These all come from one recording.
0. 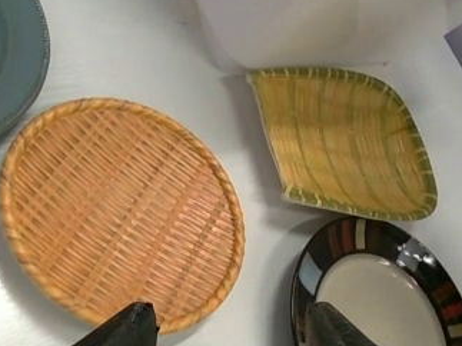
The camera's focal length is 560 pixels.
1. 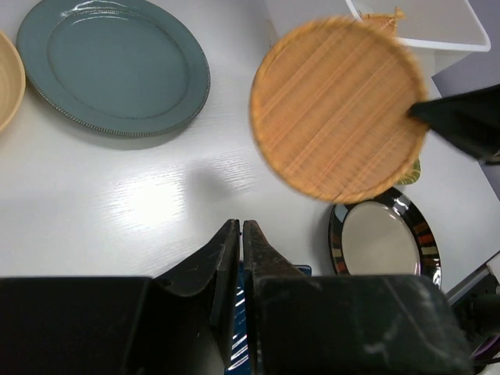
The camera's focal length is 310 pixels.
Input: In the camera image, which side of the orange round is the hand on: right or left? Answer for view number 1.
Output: left
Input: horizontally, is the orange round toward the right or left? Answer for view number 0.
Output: left
